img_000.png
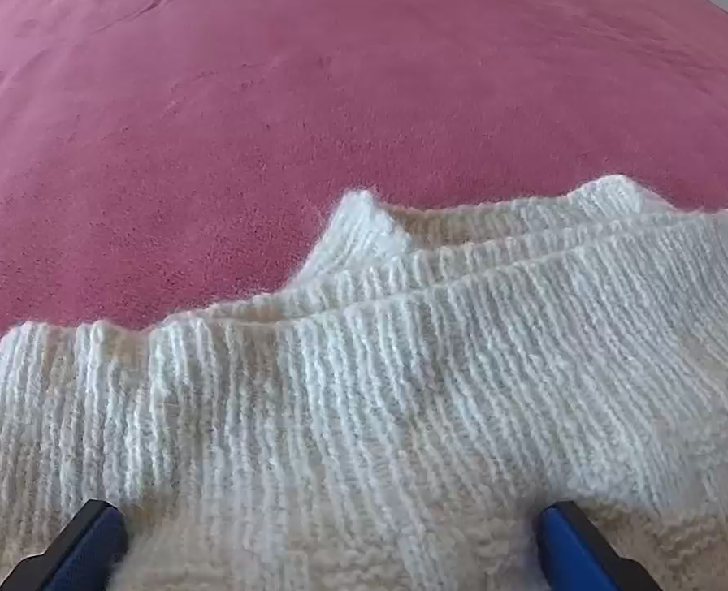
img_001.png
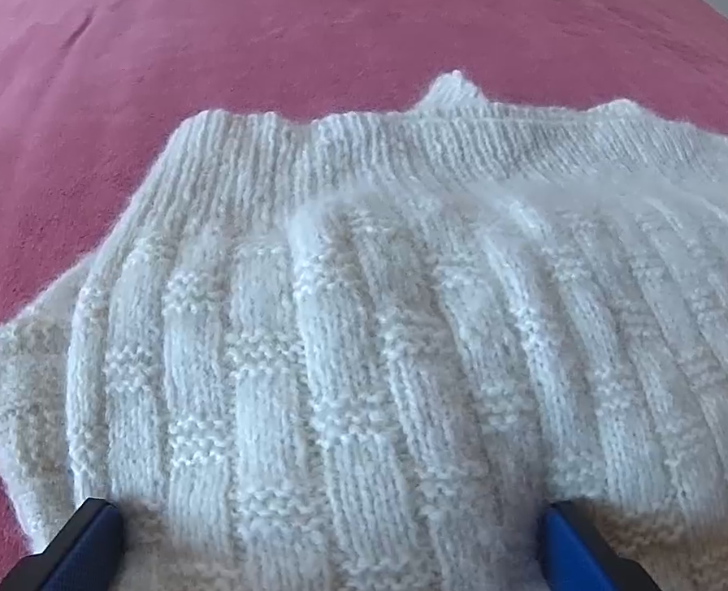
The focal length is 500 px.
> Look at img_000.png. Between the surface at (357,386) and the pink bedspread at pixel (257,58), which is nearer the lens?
the surface at (357,386)
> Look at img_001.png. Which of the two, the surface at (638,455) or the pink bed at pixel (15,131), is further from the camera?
the pink bed at pixel (15,131)
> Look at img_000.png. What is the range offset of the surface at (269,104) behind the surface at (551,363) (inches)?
4.8 inches
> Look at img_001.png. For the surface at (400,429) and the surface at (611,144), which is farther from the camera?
the surface at (611,144)
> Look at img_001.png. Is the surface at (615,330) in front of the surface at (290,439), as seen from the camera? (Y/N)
N
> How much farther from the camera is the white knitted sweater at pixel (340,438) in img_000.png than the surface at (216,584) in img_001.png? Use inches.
1.4 inches
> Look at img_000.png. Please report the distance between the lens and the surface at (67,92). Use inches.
11.3 inches
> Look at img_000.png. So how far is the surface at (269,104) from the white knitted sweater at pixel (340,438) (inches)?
7.7 inches
